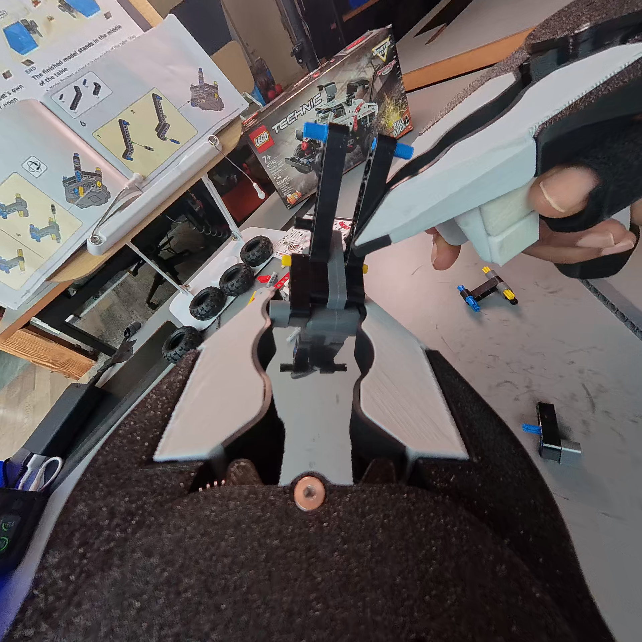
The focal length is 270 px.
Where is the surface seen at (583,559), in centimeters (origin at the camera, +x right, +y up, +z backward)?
(12.6, -11.4, -12.9)

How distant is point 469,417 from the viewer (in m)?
0.071

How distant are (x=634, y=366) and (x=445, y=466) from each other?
0.189 m

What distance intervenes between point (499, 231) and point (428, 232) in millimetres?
49

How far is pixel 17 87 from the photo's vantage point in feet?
0.932

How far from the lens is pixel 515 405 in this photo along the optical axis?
17.7 cm

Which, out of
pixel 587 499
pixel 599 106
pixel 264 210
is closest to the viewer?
pixel 599 106

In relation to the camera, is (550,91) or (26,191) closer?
(550,91)

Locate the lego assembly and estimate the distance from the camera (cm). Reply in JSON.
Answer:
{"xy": [330, 208], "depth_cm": 10.9}

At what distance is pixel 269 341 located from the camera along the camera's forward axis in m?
0.104

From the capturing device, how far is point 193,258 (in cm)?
241.5

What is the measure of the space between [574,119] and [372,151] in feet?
0.196

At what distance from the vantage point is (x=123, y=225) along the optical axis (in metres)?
0.314

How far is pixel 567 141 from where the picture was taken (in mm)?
84

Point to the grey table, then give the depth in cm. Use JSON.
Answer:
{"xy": [504, 364], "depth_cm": 19.5}

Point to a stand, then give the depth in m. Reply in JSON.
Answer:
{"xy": [152, 201], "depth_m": 0.329}

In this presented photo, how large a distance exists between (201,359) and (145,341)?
465 millimetres

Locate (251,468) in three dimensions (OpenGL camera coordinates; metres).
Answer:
(-0.015, -0.032, -0.059)

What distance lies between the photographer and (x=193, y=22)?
1.334 metres

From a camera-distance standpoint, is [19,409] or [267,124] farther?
[19,409]
